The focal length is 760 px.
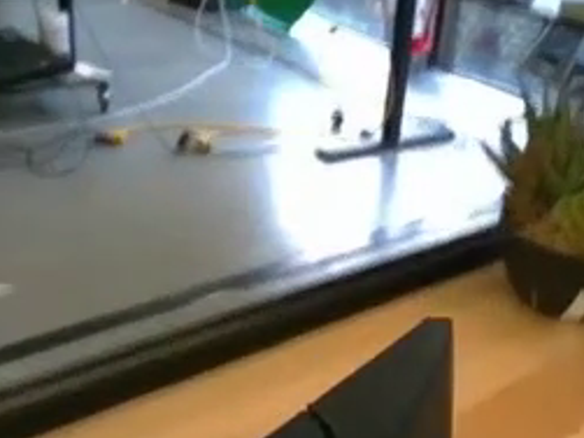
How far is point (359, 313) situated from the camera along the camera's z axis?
1.485 ft

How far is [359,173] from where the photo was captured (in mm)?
2987

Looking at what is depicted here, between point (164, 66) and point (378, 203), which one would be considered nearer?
point (378, 203)

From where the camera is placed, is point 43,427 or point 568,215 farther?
point 568,215

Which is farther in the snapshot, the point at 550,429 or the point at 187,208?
the point at 187,208

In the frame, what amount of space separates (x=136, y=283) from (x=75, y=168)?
2.752ft

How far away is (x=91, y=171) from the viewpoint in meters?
2.832

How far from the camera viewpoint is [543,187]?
45.3 cm

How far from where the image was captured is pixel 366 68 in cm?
411.6

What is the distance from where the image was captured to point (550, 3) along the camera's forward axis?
2.220 meters

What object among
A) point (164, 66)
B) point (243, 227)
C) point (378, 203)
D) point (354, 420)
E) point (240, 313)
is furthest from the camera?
point (164, 66)

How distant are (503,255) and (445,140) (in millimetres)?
3040

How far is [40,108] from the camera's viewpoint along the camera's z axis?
339.1 cm

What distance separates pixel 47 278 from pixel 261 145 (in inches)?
48.22

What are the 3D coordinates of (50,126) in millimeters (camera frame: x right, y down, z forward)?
(-897, -354, 3196)

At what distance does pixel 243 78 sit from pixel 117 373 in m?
3.734

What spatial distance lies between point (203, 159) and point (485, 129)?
4.621 ft

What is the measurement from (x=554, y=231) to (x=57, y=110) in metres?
3.155

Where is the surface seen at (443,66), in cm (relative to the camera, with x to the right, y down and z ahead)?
(88.8, -90.1, 437.6)

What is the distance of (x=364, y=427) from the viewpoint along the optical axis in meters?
0.073

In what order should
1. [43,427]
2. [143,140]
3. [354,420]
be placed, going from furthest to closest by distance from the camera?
[143,140] → [43,427] → [354,420]

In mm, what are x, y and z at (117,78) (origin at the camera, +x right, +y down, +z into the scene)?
(-788, -665, 3850)

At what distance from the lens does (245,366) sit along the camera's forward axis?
402mm
